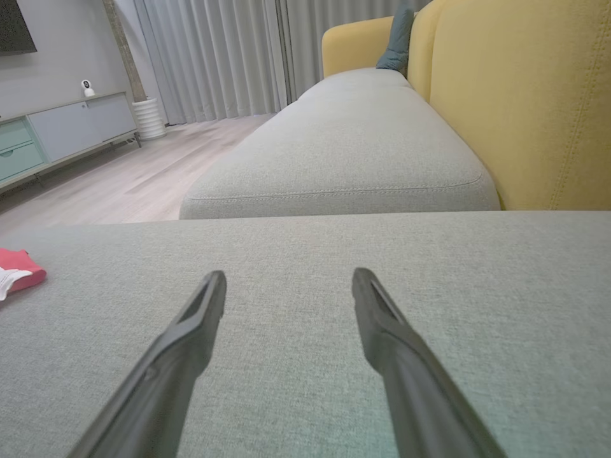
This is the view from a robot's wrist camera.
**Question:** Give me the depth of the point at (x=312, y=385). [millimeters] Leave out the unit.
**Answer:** 150

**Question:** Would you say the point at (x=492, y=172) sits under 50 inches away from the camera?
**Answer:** yes

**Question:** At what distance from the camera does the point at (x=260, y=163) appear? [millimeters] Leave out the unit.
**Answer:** 597

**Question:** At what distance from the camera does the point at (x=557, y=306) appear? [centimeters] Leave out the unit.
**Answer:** 18.1

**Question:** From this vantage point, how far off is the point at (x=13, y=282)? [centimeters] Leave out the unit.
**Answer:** 25.5

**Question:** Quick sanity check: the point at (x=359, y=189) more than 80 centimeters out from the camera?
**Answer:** no

